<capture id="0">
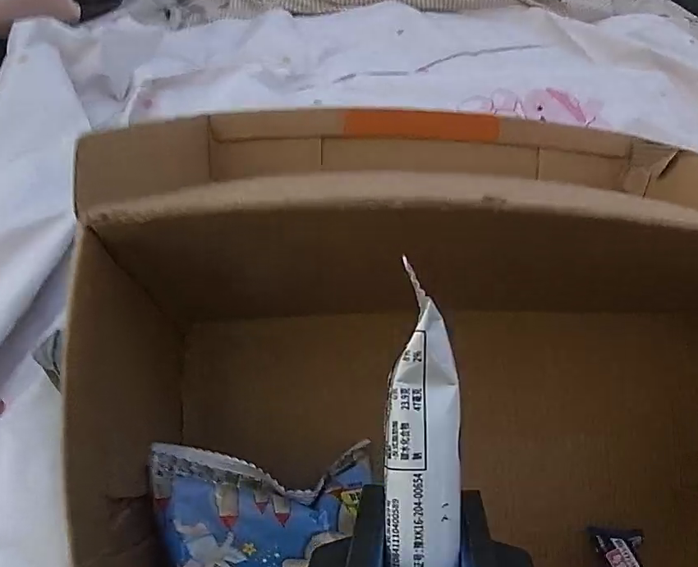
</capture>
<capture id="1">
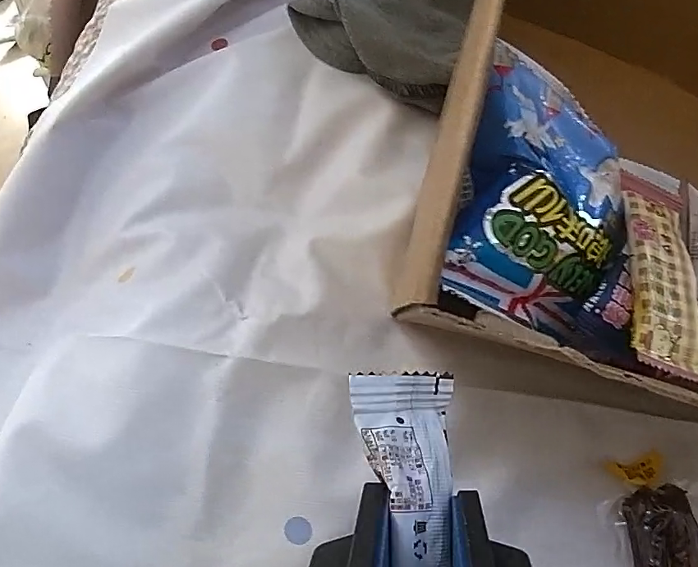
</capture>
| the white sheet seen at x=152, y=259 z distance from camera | 21.6 centimetres. |
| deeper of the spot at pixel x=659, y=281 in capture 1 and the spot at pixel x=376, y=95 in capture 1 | The spot at pixel x=376, y=95 in capture 1. |
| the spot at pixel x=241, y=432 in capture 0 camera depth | 21.4 centimetres. |
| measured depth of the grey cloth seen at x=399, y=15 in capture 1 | 26.1 centimetres. |
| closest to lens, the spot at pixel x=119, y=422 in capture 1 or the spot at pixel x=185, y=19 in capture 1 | The spot at pixel x=119, y=422 in capture 1. |
